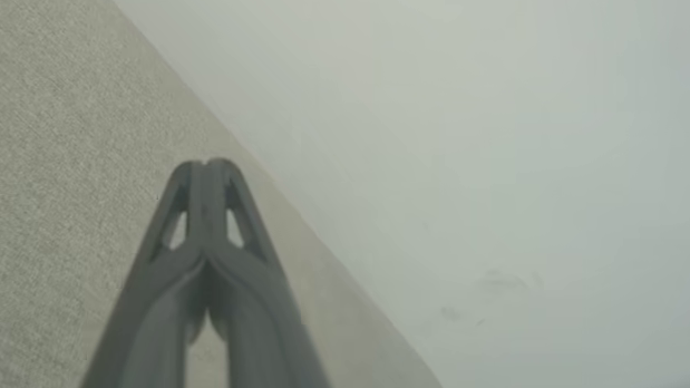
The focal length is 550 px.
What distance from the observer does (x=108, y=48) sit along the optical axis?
0.321 meters

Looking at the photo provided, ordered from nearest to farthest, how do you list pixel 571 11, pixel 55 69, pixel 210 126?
pixel 55 69
pixel 210 126
pixel 571 11

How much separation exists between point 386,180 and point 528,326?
1.332 ft

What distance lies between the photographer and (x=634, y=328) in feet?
3.390

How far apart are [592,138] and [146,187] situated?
643 millimetres

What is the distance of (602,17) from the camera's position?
66.8 centimetres

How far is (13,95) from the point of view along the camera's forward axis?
224 mm

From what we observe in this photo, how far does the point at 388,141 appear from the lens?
73.6 cm

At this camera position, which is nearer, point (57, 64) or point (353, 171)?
point (57, 64)

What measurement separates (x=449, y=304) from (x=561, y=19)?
477mm

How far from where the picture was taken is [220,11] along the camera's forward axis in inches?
23.52

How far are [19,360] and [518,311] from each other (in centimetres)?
89.3

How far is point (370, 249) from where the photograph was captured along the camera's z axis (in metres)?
0.853

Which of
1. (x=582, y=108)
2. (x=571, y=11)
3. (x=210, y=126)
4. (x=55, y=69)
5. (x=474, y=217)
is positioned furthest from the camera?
(x=474, y=217)

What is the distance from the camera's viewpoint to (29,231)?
0.203 meters

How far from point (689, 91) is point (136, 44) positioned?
679 mm

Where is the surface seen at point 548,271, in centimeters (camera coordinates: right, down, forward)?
(30.2, 11.4, 92.3)

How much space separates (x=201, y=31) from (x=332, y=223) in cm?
34.1

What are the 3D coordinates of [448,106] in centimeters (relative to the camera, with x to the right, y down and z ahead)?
(12.7, -11.1, 71.6)

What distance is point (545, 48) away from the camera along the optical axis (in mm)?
682

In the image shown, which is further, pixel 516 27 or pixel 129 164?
pixel 516 27

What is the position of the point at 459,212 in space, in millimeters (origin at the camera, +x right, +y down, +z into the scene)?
(157, 23, 827)
